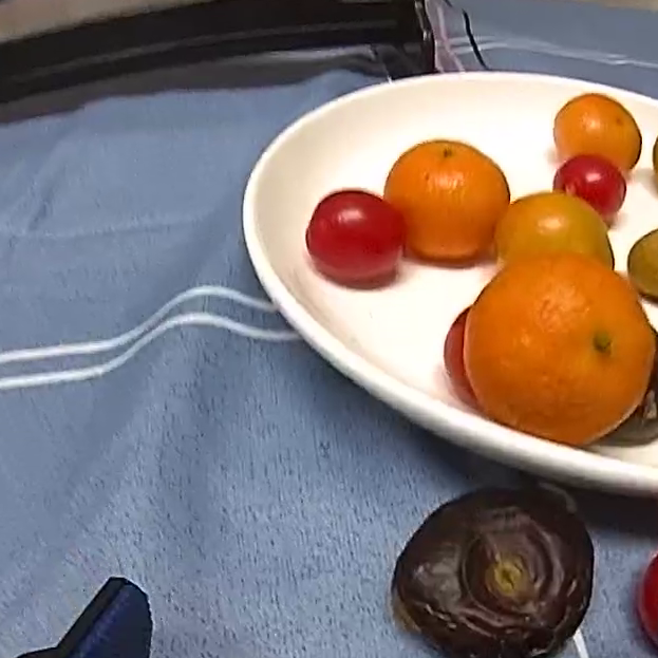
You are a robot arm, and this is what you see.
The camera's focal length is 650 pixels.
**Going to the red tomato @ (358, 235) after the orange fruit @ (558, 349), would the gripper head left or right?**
Left

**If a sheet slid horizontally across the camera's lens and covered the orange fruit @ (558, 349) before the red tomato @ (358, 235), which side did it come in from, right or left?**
Right

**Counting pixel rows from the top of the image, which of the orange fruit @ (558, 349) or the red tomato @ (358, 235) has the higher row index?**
The orange fruit

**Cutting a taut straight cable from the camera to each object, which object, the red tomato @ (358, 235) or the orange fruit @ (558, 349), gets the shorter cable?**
The orange fruit

